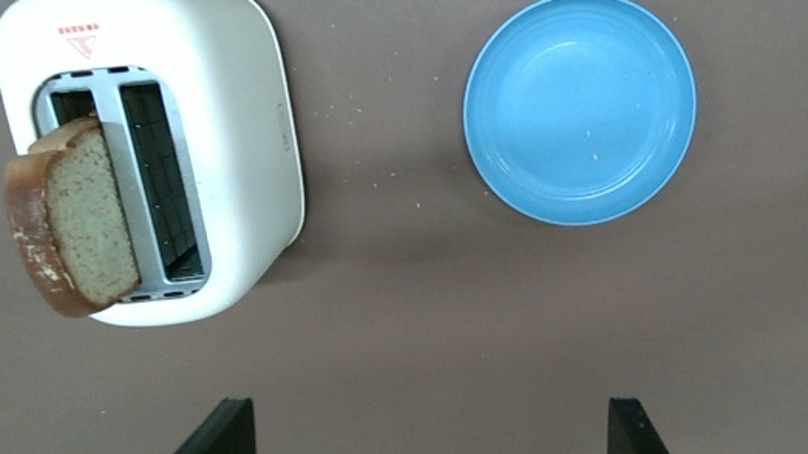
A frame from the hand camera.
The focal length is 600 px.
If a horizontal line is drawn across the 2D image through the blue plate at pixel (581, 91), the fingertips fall below it.
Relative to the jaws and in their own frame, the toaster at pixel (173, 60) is 6.6 inches left, 4.7 inches up and 7.9 inches forward.
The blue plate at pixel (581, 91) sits 15.7 inches from the gripper's fingertips.
